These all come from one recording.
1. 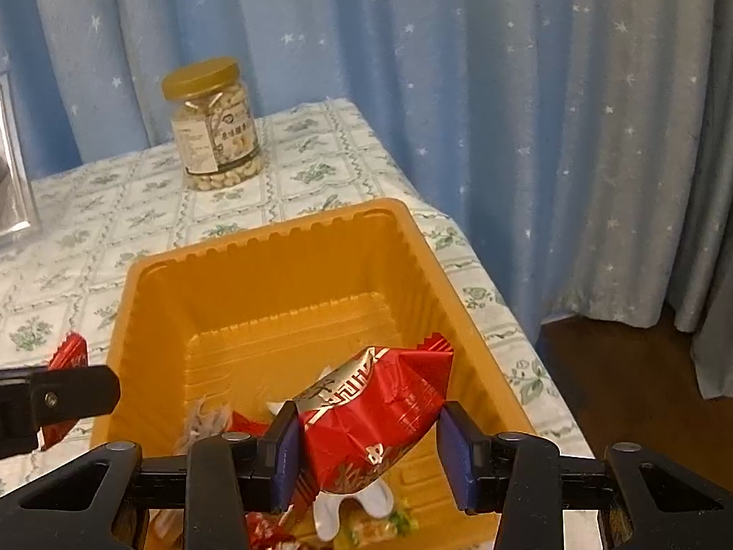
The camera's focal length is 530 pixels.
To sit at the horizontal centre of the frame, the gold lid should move right.
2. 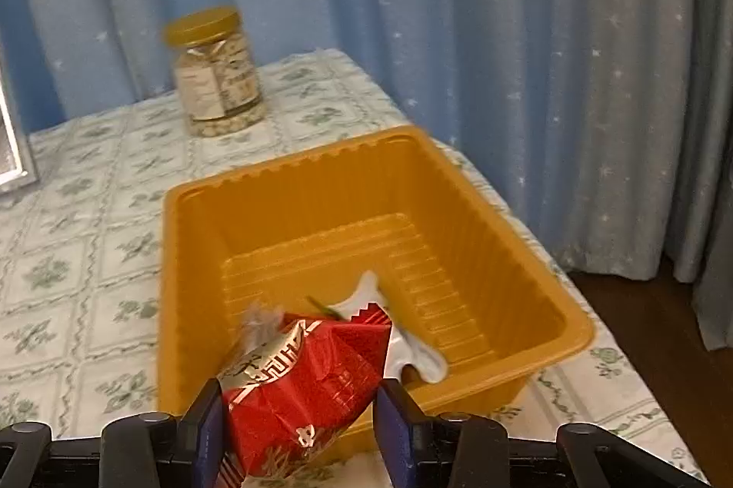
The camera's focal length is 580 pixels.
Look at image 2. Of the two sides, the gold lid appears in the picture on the left.
